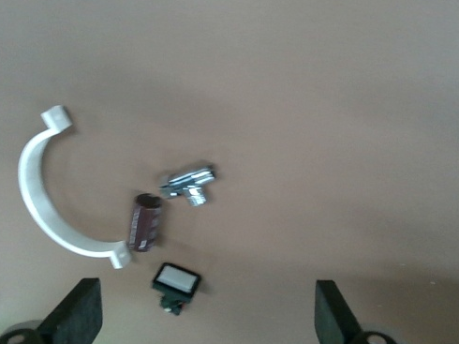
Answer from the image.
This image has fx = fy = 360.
Determine the left-right offset of the white curved bracket seen at (x=35, y=196) from the fingertips. Use a full sentence. -> The horizontal offset in the image from the tool tip to the white curved bracket seen at (x=35, y=196) is 22.6 centimeters to the left.
In the approach direction, what's the distance between the fingertips and the white curved bracket seen at (x=35, y=196)? Use a full sentence. -> The approach depth from the fingertips to the white curved bracket seen at (x=35, y=196) is about 27.1 centimeters.
